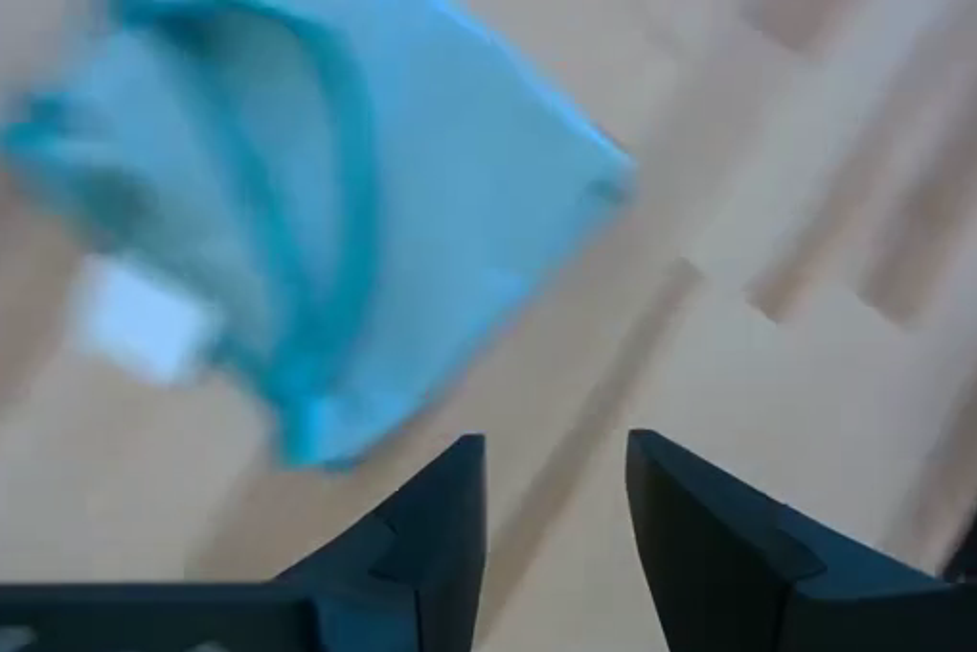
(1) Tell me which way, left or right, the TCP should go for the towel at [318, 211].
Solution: left
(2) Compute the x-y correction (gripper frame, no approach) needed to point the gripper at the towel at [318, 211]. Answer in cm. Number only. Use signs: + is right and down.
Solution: [-8.2, -2.3]
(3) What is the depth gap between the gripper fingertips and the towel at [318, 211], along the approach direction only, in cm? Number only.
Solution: 15.6
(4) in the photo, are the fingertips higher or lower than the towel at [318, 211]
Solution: lower
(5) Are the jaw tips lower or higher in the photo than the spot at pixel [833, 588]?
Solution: higher
